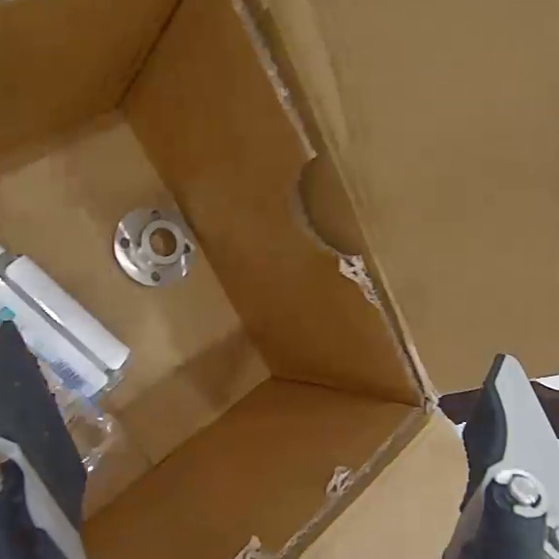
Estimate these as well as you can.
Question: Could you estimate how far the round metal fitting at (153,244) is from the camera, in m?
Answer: 0.325

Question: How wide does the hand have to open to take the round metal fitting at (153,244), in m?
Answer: 0.055

